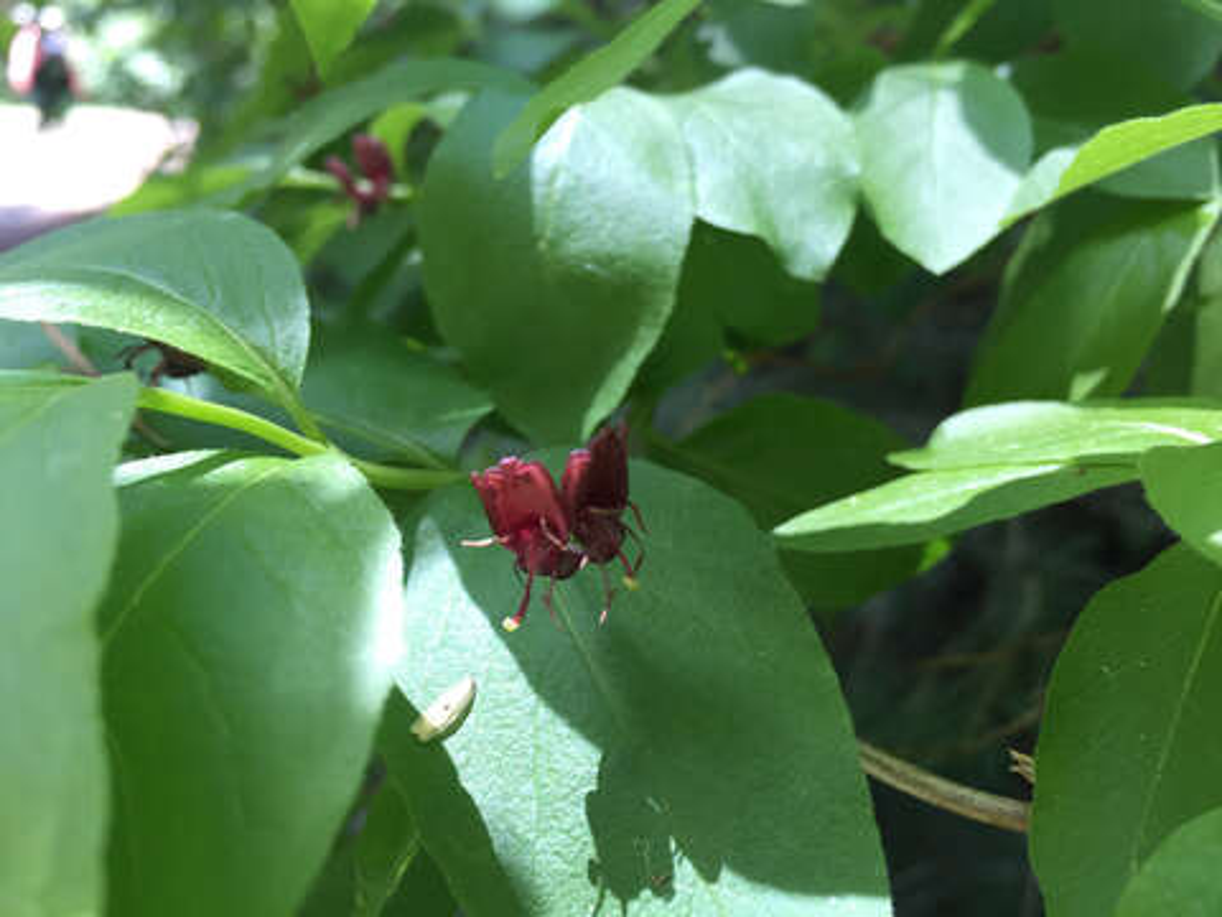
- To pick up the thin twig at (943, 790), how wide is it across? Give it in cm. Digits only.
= 0.2
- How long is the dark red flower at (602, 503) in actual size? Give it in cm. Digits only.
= 1.2
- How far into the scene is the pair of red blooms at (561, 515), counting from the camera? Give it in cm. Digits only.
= 12.6
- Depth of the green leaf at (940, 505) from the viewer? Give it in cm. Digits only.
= 12.5
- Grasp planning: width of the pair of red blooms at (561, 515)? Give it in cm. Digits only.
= 1.2
